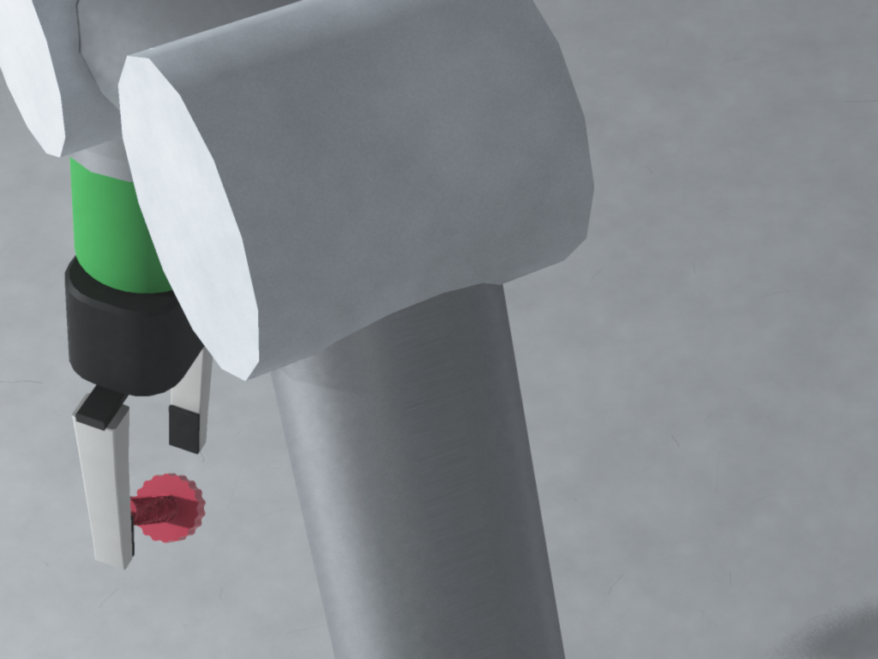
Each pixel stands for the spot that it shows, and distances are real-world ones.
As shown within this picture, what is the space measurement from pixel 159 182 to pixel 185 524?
0.536 meters

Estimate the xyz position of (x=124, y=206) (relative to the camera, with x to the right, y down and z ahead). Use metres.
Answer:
(-0.143, -0.056, 0.998)

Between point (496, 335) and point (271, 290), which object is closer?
point (271, 290)

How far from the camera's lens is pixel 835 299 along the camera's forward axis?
169.9 cm

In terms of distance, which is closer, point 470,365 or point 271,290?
point 271,290

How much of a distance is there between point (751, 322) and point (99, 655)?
564 mm

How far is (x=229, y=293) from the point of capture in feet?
2.221

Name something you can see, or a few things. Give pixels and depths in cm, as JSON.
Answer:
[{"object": "bolt", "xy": [168, 508], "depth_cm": 120.0}]

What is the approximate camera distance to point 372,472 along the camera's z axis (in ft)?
2.358

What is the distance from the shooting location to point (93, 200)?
1.004 m

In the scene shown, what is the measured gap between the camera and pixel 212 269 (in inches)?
26.97

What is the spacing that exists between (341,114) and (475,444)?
129 mm

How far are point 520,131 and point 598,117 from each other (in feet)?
4.115

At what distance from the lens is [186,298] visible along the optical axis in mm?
727

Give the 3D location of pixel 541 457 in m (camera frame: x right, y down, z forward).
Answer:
(0.074, 0.092, 1.578)

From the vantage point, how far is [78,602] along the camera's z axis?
58.71 inches

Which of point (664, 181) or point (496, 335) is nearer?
point (496, 335)

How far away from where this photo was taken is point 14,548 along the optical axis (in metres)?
1.536
